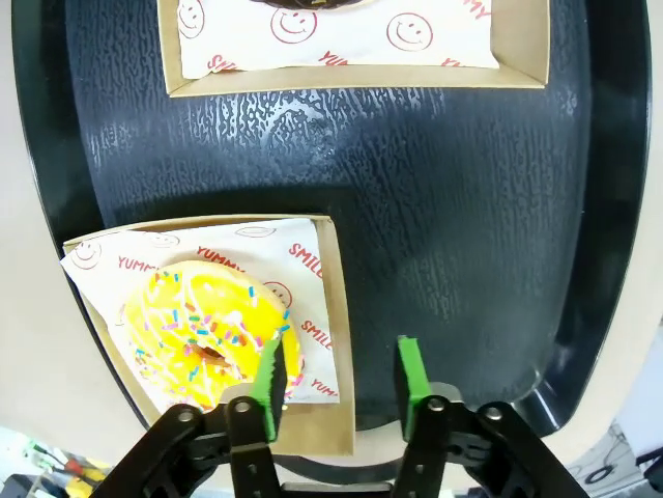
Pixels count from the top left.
Q1. Between the spot at pixel x=577, y=203 and the spot at pixel x=611, y=476, how much farther out is the latter? Give it in m. Return JSON.
A1. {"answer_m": 1.630}

Q2. Tell me the distance from the viewpoint to the spot at pixel x=41, y=189. Give it in m. Return JSON.
A2. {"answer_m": 0.143}

Q3. what is distance of the spot at pixel x=613, y=198 to the camera
Give it in m. Return JSON.
A3. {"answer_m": 0.140}

Q4. Could you work out the distance between the spot at pixel x=613, y=198 and the spot at pixel x=502, y=167? Give it in m. Return JSON.
A4. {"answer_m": 0.058}

Q5. Distance of the spot at pixel x=301, y=358 from the lens? Give it in m. Return JSON.
A5. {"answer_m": 0.163}

